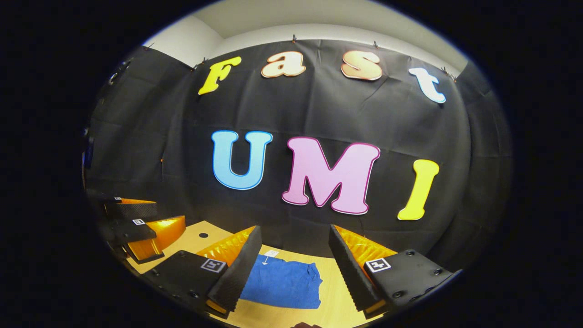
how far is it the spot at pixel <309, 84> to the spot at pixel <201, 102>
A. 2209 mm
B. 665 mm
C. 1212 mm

B.

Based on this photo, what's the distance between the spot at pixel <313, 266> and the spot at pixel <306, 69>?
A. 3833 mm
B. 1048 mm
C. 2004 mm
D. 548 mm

B.

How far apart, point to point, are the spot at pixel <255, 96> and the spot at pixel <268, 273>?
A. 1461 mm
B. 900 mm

B.

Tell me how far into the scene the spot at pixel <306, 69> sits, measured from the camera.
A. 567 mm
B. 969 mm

A.

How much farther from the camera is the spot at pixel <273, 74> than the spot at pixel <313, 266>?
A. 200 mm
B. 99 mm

B.

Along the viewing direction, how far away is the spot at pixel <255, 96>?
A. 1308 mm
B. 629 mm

B.

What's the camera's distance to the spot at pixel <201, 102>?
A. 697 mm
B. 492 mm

A.

